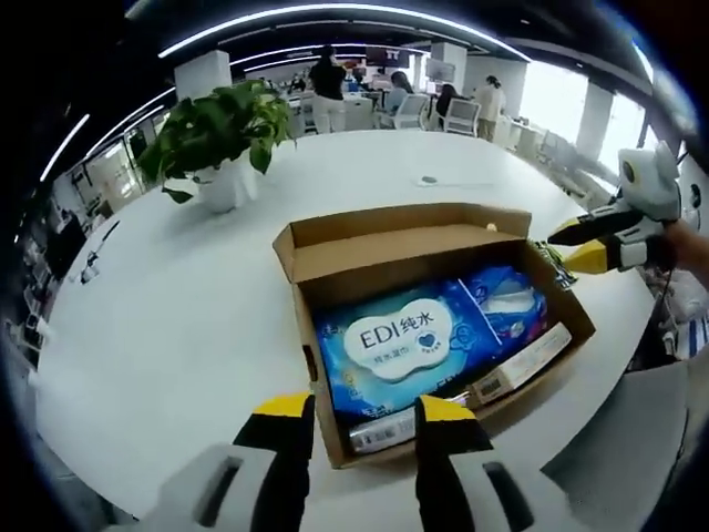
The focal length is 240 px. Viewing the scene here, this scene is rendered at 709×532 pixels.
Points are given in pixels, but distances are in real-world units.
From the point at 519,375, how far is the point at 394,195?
419 mm

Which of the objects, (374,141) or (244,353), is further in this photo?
(374,141)

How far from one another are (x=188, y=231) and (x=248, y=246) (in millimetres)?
216

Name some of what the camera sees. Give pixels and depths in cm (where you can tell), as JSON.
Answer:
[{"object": "potted plant", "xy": [222, 139], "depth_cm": 29.2}, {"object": "brown cardboard shoe box", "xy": [321, 394]}, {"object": "blue wipes pack", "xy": [399, 338], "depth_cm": 21.9}, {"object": "round white table", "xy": [166, 333], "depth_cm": 25.3}, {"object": "slim white package", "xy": [521, 366], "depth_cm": 17.1}]

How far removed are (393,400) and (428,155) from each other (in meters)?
0.742

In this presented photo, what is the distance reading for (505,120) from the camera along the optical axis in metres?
2.472

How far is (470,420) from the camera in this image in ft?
0.266

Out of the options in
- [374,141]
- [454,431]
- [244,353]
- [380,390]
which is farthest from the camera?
[374,141]

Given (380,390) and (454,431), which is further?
(380,390)

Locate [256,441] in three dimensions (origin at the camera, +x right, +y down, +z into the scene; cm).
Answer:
(-3.6, 5.1, 5.9)

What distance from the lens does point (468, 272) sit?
0.258 meters

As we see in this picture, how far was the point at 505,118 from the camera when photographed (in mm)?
2463

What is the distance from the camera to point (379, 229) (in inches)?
13.93

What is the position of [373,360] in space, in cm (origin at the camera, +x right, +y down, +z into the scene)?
(0.8, 6.5, 20.7)

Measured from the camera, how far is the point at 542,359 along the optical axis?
0.567 feet

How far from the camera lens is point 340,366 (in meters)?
0.205

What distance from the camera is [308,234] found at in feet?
1.074

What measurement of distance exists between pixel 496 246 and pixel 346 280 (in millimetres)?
184
